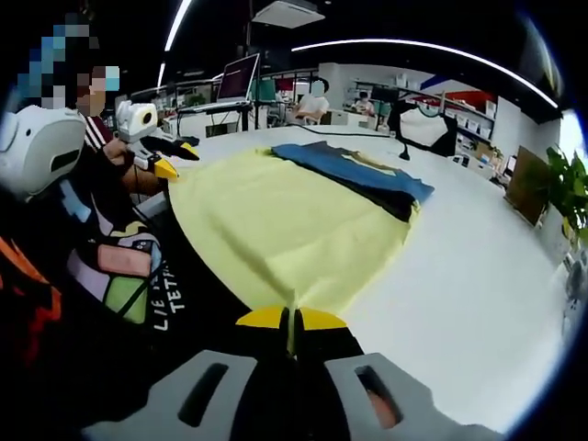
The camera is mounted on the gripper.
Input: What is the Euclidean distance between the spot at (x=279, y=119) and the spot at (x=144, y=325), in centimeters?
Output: Around 260.5 centimeters, point to point.
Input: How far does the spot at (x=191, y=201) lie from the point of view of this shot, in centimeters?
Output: It's roughly 23.5 centimeters from the lens.
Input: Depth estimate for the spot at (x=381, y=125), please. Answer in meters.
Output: Depth: 3.602 meters.
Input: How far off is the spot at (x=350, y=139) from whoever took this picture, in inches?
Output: Maybe 27.0 inches.
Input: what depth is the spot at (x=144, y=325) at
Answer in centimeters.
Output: That's 10.7 centimeters.
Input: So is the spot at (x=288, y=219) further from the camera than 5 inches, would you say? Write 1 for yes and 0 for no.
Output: 1
